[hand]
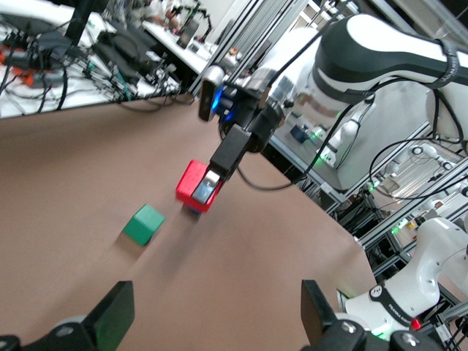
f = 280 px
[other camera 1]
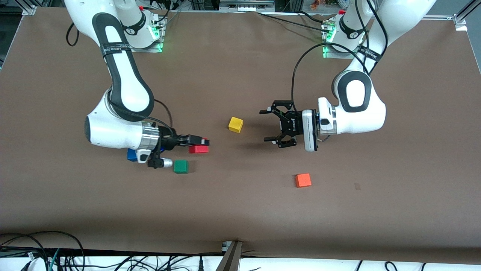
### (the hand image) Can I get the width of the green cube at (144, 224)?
7 cm

